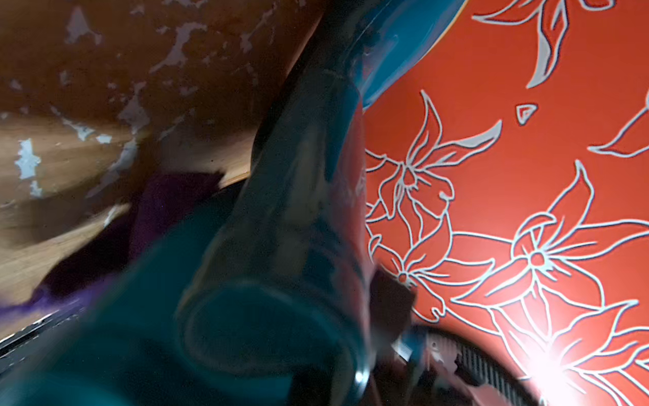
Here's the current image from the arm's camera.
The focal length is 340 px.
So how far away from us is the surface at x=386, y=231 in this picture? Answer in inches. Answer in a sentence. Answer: The camera sees the surface at x=386, y=231 at a depth of 32.2 inches.
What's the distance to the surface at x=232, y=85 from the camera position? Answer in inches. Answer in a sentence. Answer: The z-distance from the camera to the surface at x=232, y=85 is 9.1 inches.
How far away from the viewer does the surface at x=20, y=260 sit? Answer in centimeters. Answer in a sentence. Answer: In camera coordinates, the surface at x=20, y=260 has a depth of 17.9 centimeters.
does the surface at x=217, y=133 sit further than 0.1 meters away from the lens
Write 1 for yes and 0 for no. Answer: 1
